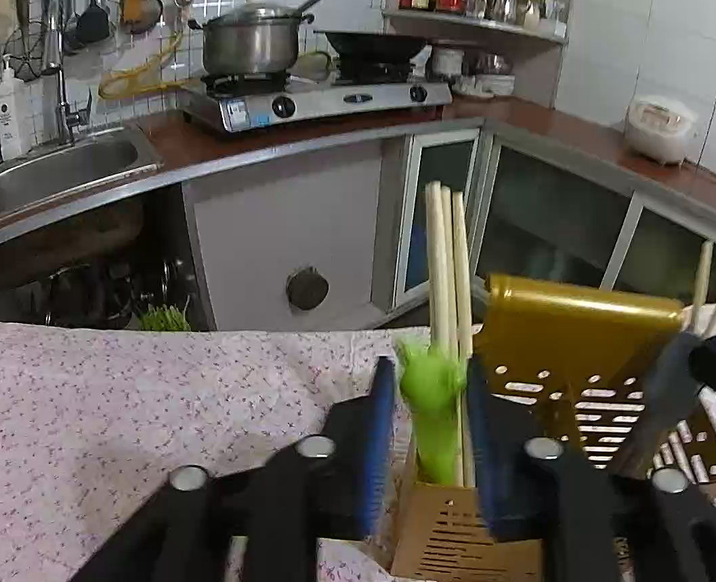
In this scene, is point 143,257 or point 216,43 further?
point 143,257

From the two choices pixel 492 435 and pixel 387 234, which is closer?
pixel 492 435

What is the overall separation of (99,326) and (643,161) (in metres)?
1.610

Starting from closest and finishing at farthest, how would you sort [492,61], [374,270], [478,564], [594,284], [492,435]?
[492,435] → [478,564] → [594,284] → [374,270] → [492,61]

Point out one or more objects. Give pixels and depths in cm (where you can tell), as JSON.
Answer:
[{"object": "rice cooker", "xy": [659, 129], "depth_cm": 91.1}, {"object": "flowered tablecloth", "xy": [89, 431], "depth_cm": 26.8}, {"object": "pot", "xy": [252, 37], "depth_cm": 81.2}, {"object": "sink", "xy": [43, 173]}, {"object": "yellow slotted utensil holder", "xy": [591, 369], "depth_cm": 18.5}, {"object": "green frog-handled fork", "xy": [431, 411], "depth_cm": 11.5}]

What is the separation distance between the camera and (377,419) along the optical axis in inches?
3.57

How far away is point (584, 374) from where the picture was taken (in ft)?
0.615

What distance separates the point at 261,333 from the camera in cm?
38.3

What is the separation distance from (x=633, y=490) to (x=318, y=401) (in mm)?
269

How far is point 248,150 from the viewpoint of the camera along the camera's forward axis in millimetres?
778

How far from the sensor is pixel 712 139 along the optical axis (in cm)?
101.0

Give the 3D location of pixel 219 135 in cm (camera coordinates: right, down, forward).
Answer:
(-32.1, -33.9, 86.3)

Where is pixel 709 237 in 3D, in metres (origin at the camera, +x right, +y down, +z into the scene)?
(0.847, -0.121, 0.748)

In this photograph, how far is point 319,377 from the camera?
0.335m

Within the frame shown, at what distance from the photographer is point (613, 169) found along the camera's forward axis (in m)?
0.907

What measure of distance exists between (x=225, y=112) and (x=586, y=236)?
1011mm

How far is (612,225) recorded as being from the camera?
0.985 meters

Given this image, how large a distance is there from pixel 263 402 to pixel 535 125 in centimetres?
122.0
